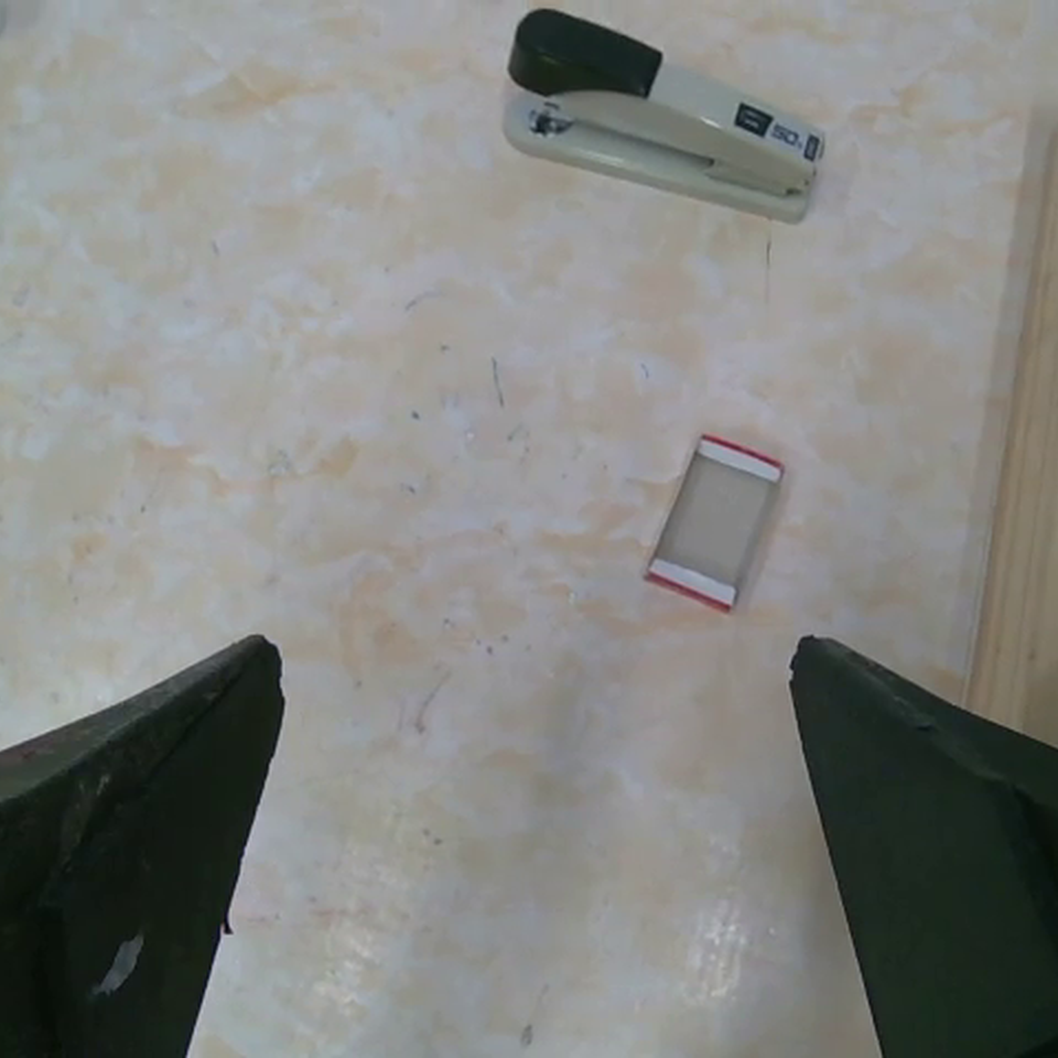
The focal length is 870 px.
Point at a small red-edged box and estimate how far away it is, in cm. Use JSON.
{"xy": [713, 530], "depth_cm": 36.4}
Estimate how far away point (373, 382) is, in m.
0.385
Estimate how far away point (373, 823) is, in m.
0.331
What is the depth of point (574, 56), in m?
0.366
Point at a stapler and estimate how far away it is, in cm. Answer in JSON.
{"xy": [605, 109], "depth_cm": 38.5}
